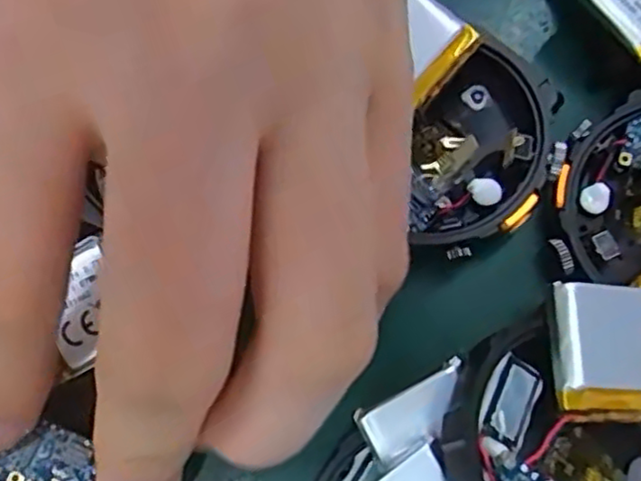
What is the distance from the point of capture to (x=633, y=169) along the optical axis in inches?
5.32

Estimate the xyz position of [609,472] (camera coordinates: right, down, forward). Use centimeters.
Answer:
(5.1, 4.0, 11.9)

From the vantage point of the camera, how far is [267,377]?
91 millimetres

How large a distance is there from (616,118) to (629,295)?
38mm

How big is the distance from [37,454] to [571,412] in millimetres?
95

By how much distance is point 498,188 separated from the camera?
13.0cm

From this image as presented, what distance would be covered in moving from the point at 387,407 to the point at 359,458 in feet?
0.049

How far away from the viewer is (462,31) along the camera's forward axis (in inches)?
5.19

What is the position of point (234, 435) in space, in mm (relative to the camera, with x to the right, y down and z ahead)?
(-12, 28, 99)

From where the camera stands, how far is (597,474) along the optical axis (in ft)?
0.387

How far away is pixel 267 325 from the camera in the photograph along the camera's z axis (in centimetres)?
8.8

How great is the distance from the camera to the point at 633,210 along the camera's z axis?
135 millimetres

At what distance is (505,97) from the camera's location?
0.448 ft

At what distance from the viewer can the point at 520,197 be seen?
0.415 feet

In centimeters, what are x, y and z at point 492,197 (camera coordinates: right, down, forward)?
(3.4, -0.9, 13.1)
